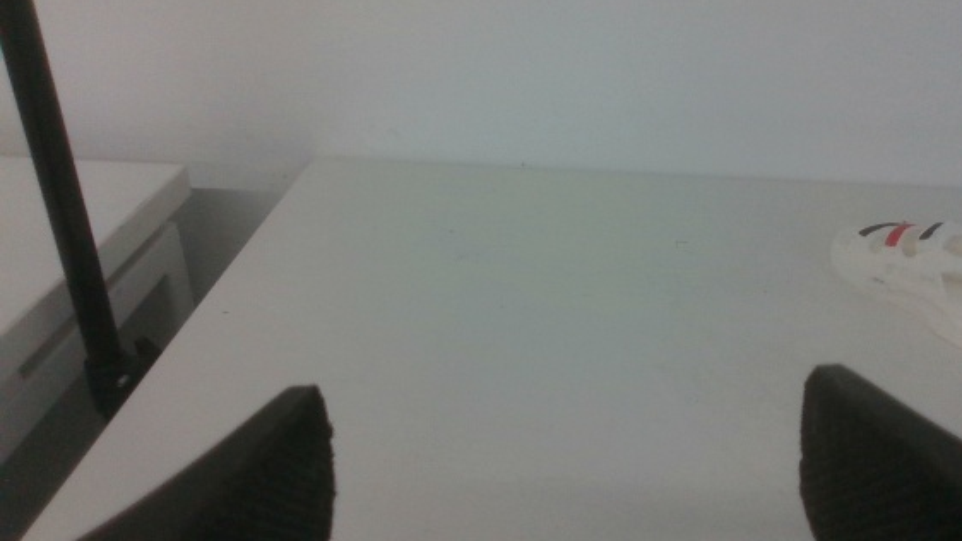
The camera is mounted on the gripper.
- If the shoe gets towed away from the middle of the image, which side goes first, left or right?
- Right
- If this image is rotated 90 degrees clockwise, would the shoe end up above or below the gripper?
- Below
